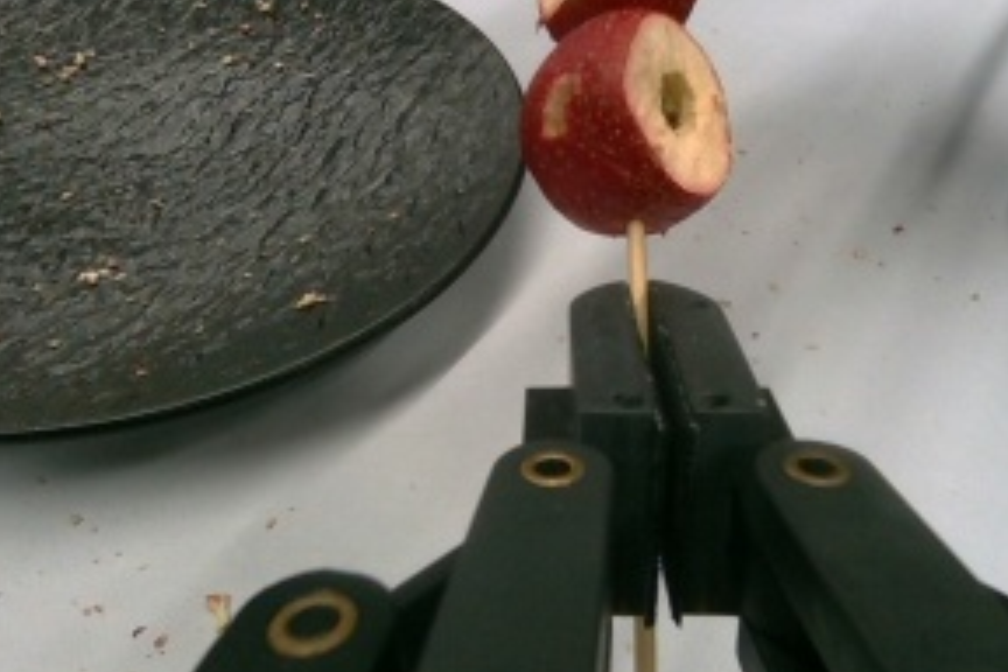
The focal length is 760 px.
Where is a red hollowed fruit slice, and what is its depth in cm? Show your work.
Pixel: (624, 127)
Endpoints: (626, 12), (626, 232)
Span in the image = 232 − 12 = 220 px
Real span ≈ 2.5 cm
Distance from the camera = focal length × real span ÷ span in the image = 760 × 2.5 ÷ 220 = 8.6 cm
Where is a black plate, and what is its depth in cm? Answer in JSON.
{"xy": [232, 183], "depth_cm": 20.9}
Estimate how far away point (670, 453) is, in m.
0.081
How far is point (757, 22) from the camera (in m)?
0.324
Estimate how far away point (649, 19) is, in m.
0.085
